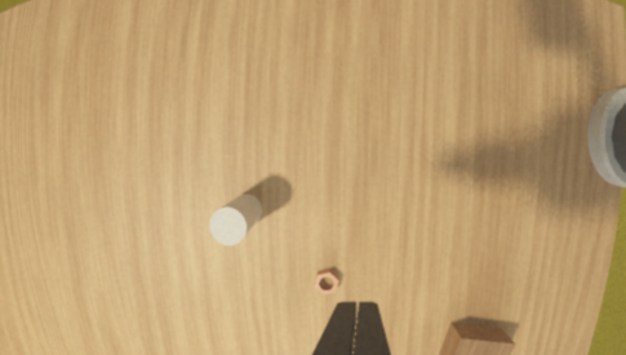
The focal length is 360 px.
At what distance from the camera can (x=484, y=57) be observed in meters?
0.239

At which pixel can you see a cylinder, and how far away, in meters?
[235,220], 0.212 meters

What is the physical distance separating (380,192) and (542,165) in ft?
0.437

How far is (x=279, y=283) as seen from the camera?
0.266 m

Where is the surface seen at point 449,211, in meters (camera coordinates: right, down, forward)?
(0.100, 0.024, 0.253)

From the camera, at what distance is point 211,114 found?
0.837 ft

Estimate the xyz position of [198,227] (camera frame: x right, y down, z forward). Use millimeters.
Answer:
(-87, 36, 265)

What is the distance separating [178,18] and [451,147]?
0.740 ft

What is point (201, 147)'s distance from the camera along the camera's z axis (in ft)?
0.847

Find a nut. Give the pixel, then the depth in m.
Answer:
(324, 288), 0.260 m

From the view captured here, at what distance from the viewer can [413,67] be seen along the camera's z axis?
24.3 centimetres

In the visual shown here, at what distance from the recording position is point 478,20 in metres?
0.236

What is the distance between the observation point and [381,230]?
25.8 centimetres

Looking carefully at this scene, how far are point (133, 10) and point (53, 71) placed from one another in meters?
0.092

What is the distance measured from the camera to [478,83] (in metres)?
0.241

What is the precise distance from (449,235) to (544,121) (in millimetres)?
119
